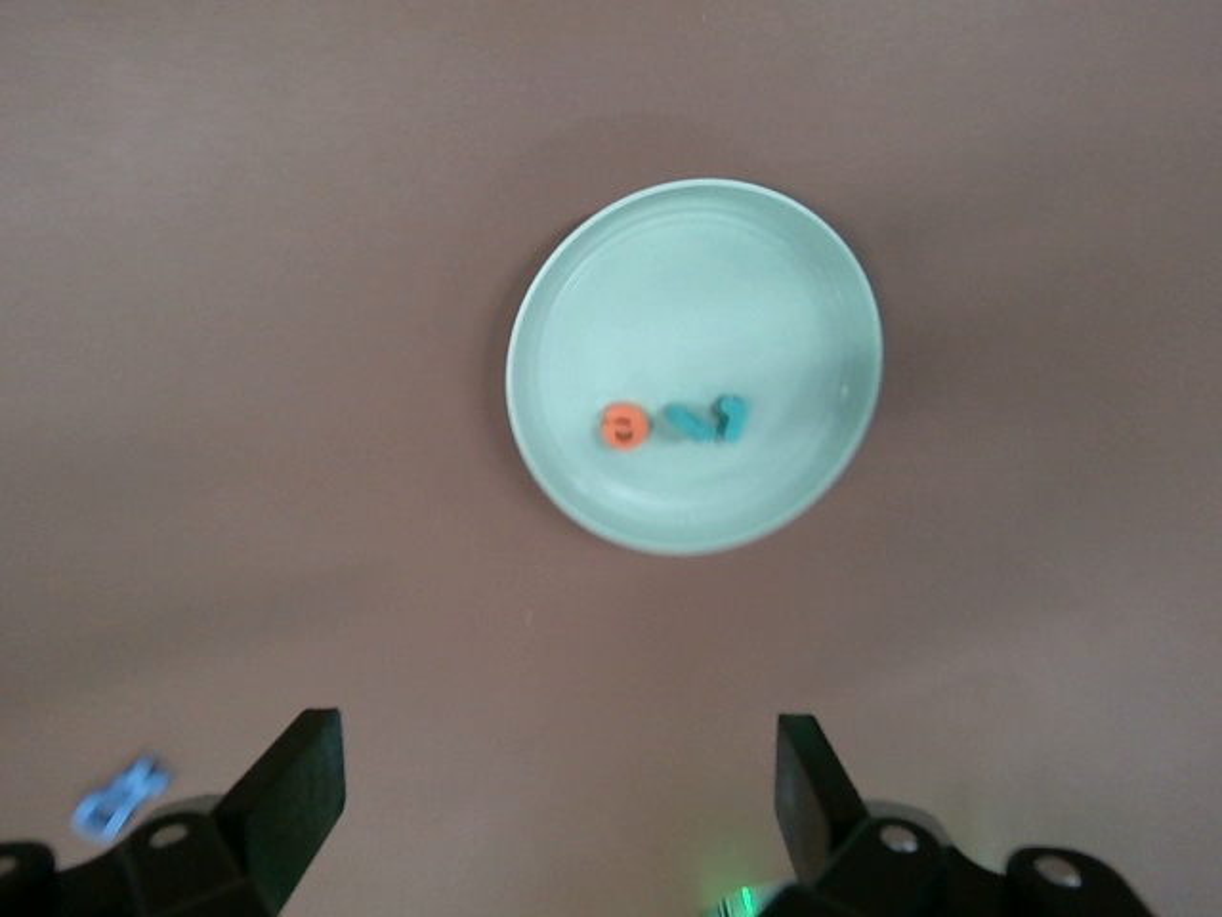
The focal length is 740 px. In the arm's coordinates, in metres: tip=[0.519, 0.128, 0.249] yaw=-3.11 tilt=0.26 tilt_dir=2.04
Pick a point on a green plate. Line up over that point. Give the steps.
Green plate: at (707, 287)
Going straight down, the gripper lands at: (538, 419)
Offset right in the image ≈ 0.091 m
Offset up in the image ≈ 0.065 m
Image right, in the arm's axes = (cos(yaw), sin(yaw)) = (cos(-3.11), sin(-3.11)) = (-1.000, -0.032)
Image up, in the arm's axes = (-sin(yaw), cos(yaw)) = (0.032, -1.000)
Move = offset right × image right + offset up × image up = 0.091 × (-1.000, -0.032) + 0.065 × (0.032, -1.000) = (-0.089, -0.068) m
Goal = tip + move = (0.519, 0.128) + (-0.089, -0.068) = (0.430, 0.060) m
Distance to move = √((-0.089)² + (-0.068)²) = 0.112 m
Lined up before moving (within 0.02 m)? 0.112 ≥ 0.02, so no
